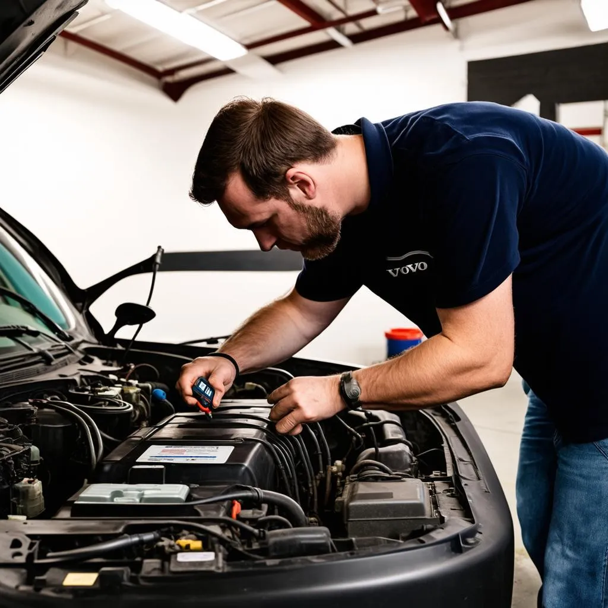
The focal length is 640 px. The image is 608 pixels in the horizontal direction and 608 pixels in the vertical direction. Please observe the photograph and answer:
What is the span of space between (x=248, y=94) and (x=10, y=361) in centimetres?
623

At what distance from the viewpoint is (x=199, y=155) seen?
4.91 ft

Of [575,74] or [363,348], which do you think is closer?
[575,74]

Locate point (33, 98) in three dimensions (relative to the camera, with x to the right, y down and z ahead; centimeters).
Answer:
(-285, -217, 670)

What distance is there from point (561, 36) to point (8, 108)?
534cm

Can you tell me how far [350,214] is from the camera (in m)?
1.56

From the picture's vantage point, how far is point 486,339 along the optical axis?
50.1 inches

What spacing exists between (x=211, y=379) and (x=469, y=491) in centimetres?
72

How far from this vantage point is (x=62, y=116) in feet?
23.0

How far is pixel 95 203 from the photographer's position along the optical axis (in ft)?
24.5

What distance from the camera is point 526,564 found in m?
2.54

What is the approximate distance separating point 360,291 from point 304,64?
2707 millimetres

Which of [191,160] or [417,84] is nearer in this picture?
[417,84]

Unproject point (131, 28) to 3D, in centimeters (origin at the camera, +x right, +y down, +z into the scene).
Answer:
(-187, -298, 689)

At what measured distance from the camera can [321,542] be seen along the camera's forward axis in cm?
102

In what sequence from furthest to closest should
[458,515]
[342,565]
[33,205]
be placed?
[33,205], [458,515], [342,565]

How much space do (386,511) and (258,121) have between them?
2.80ft

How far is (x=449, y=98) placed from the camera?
6.23m

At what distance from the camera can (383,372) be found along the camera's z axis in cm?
139

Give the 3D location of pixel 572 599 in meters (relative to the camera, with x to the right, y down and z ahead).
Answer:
(0.63, 0.69, 1.48)

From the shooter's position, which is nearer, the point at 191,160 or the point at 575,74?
the point at 575,74

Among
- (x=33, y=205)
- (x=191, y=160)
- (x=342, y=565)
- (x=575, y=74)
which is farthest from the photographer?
(x=191, y=160)

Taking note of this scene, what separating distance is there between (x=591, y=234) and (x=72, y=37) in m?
6.95
